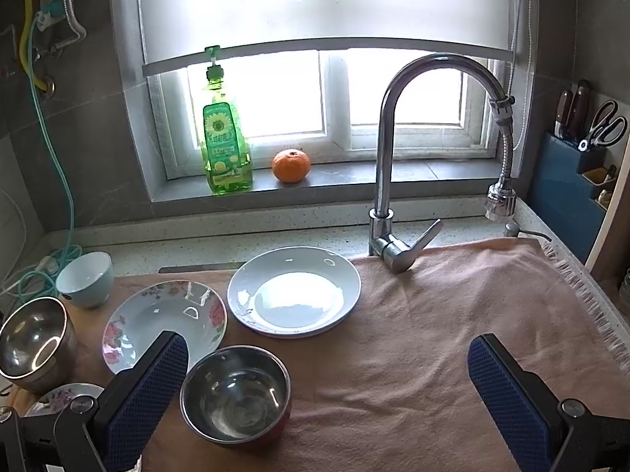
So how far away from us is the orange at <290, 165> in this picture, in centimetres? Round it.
Roughly 62 centimetres from the viewpoint.
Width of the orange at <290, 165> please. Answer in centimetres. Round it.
Roughly 7 centimetres.
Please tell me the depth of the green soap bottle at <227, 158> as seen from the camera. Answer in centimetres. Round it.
Around 58 centimetres.
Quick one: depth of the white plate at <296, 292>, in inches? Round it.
About 18 inches.
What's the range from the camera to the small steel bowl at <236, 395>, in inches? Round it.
Depth: 12 inches.
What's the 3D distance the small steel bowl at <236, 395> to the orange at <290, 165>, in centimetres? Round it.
Roughly 43 centimetres.
